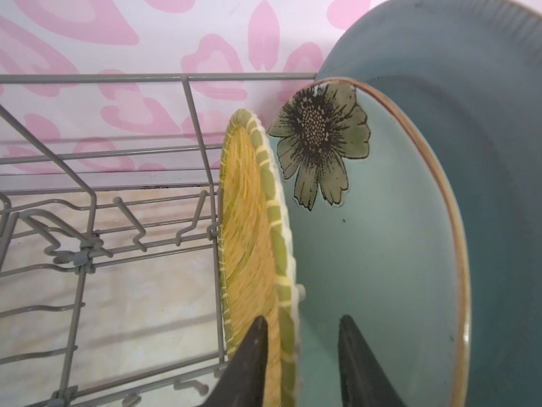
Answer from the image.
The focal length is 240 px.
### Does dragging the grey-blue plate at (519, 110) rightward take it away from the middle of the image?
yes

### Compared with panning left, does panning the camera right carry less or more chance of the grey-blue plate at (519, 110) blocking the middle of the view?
more

